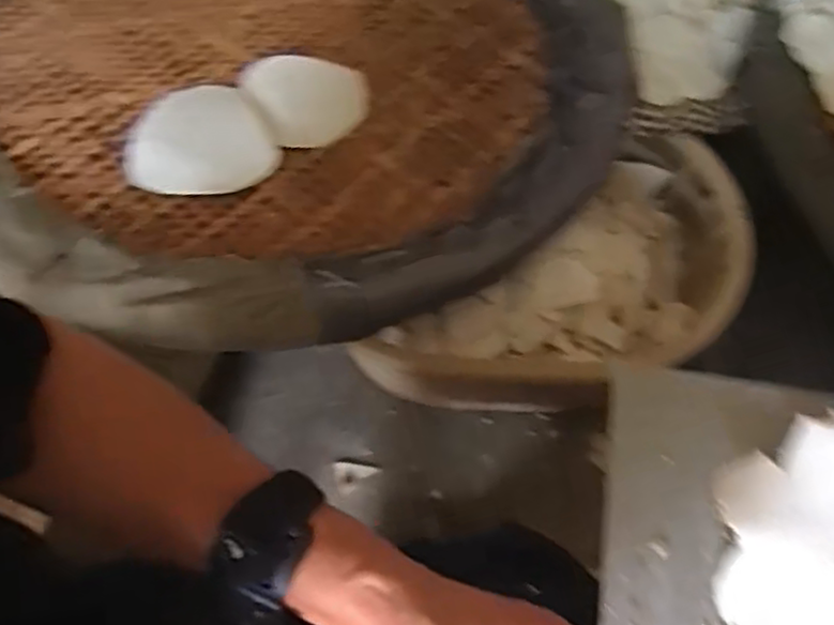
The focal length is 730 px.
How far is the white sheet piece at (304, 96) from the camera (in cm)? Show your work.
Opposite edges: (240, 89), (369, 89)
Actual span ≈ 15.9 cm
Span in pixels = 369 - 240 = 129 px
Depth = focal length * actual span / span in pixels = 730 * 15.9 / 129 = 90.0 cm
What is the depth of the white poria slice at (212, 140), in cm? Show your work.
Opposite edges: (123, 151), (282, 151)
Actual span ≈ 18.3 cm
Span in pixels = 282 - 123 = 159 px
Depth = focal length * actual span / span in pixels = 730 * 18.3 / 159 = 84.0 cm
